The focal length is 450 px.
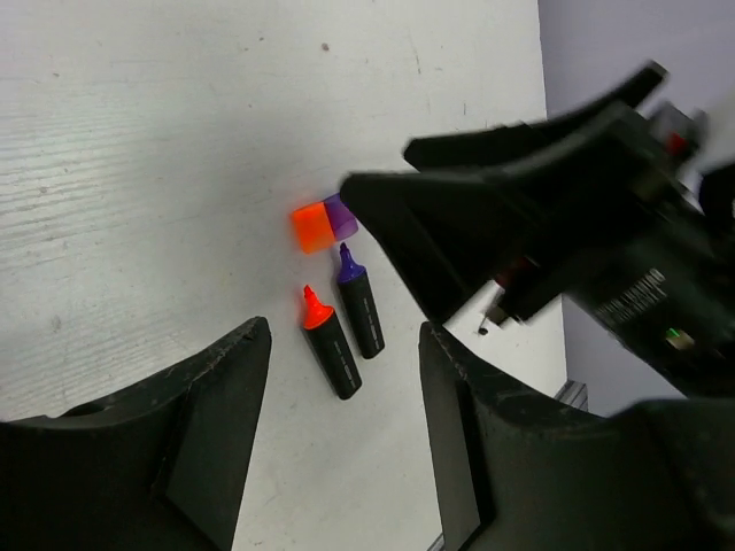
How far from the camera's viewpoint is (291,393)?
0.327 metres

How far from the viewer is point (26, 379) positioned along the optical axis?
0.699ft

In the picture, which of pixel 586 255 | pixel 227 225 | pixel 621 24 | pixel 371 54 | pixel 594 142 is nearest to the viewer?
pixel 594 142

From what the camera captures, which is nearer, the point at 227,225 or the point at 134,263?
the point at 134,263

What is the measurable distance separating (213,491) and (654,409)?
0.090m

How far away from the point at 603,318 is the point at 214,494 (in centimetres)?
15.3

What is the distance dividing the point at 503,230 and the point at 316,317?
0.615 ft

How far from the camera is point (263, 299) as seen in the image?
1.000ft

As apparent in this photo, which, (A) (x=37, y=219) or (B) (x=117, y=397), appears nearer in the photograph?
(B) (x=117, y=397)

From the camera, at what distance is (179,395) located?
8.5 cm

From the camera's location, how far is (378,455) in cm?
40.0

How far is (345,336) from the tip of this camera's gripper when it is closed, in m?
0.198

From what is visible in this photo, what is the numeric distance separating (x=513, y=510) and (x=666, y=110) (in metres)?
0.155

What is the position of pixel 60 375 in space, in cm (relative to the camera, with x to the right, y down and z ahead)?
(-14.9, 4.8, 22.3)

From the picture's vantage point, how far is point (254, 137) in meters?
0.292

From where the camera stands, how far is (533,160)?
14.5 centimetres

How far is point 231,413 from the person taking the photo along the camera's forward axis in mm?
110

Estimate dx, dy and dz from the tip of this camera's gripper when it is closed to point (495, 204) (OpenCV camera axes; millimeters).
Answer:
(52, -43, 6)

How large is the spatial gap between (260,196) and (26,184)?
127 millimetres

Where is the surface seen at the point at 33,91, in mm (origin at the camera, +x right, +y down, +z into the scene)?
(-152, -88, 208)

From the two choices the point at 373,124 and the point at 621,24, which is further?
the point at 621,24

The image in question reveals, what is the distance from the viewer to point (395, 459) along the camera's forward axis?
418 mm

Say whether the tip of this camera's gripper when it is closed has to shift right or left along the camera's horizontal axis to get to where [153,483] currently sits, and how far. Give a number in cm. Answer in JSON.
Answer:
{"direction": "left", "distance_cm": 2.7}

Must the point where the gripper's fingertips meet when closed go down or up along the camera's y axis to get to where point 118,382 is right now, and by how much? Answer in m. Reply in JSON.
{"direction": "down", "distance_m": 0.039}

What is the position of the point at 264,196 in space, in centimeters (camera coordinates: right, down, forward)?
(-6.3, -5.5, 30.0)

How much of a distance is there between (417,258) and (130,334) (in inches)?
6.47

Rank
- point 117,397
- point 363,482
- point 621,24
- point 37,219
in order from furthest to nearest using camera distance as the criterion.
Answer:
point 621,24
point 363,482
point 37,219
point 117,397
